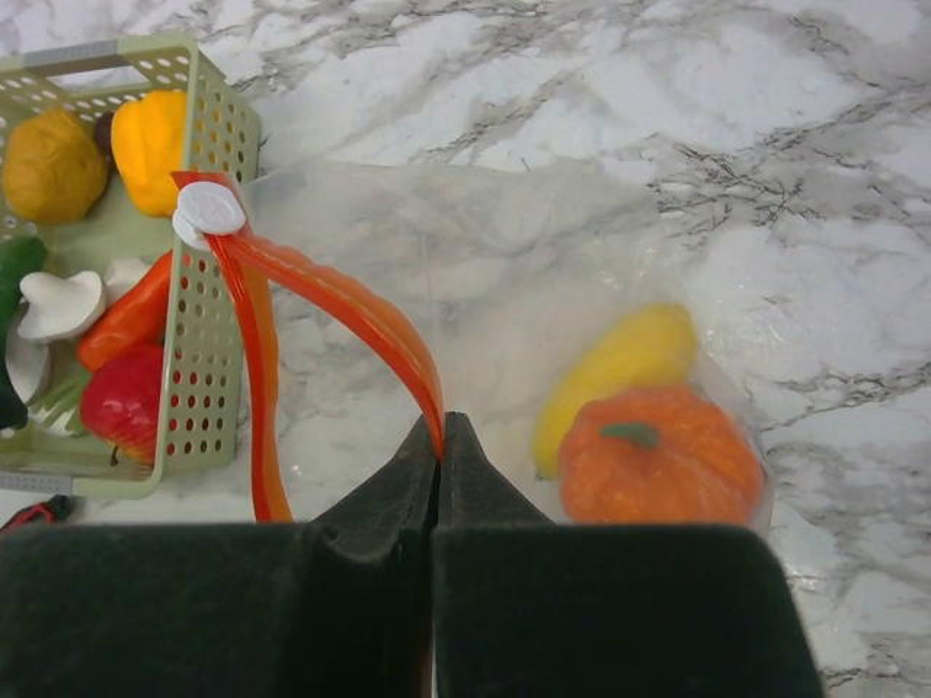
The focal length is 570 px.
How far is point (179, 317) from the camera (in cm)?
34.7
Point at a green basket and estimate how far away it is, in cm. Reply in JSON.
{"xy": [205, 335], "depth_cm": 37.3}
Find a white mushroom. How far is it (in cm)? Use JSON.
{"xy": [58, 304], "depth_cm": 38.9}
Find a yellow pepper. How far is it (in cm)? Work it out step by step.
Position in the image: (153, 138)
Edges: (140, 211), (149, 92)
Size in the image = √((149 - 140)² + (211 - 92)²) = 119 px
Actual size ≈ 7.9 cm
Depth = focal length · actual size / size in the image = 570 · 7.9 / 119 = 37.8 cm
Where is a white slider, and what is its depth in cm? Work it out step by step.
Position in the image: (208, 214)
Edges: (175, 227), (235, 197)
Size in the image = √((235 - 175)² + (227 - 197)²) = 67 px
Actual size ≈ 1.6 cm
Depth = focal length · actual size / size in the image = 570 · 1.6 / 67 = 13.6 cm
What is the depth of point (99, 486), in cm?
33.9
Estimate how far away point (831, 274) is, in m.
0.33
